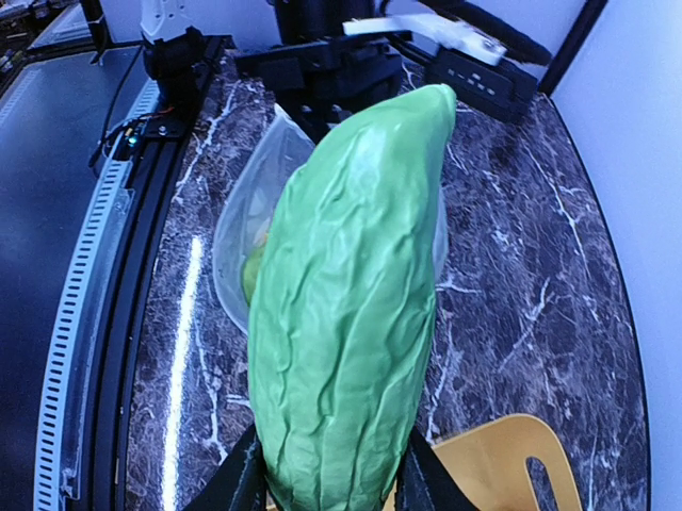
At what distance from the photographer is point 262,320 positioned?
0.237 ft

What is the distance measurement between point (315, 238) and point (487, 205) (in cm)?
50.3

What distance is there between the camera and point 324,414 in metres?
0.068

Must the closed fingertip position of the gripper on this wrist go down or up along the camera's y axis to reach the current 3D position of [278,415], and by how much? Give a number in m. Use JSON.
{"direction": "up", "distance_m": 0.019}

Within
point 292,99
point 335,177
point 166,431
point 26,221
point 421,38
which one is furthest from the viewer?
point 26,221

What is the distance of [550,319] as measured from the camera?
43.2cm

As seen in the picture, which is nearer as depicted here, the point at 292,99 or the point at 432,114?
the point at 432,114

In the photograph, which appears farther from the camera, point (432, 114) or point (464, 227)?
point (464, 227)

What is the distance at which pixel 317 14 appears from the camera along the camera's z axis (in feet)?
0.505

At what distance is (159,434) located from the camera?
12.95 inches

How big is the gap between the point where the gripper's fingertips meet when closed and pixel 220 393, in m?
0.305

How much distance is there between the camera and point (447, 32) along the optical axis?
0.135 metres

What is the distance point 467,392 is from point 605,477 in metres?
0.266

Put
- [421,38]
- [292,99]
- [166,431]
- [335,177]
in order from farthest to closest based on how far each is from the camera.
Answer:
[166,431] > [292,99] > [421,38] > [335,177]

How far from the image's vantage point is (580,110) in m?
0.607

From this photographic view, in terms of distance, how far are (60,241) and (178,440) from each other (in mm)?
313

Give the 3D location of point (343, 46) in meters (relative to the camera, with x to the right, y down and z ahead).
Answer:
(0.006, -0.094, 0.145)

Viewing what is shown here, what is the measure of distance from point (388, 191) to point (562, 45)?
0.873m

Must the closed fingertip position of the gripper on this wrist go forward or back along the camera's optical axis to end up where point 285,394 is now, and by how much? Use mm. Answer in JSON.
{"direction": "back", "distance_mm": 24}

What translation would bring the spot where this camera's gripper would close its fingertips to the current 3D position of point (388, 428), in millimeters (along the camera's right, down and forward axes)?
(12, -16, -23)

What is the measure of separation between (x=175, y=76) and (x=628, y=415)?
84.5cm

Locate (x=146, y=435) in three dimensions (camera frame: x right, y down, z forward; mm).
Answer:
(-199, 194, 326)

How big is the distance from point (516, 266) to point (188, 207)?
0.453 metres

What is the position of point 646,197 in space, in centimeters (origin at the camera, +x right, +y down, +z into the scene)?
(53.0, -9.9, 45.0)

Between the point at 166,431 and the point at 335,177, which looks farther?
the point at 166,431

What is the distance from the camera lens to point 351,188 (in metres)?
0.063

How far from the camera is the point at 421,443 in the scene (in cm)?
7.9
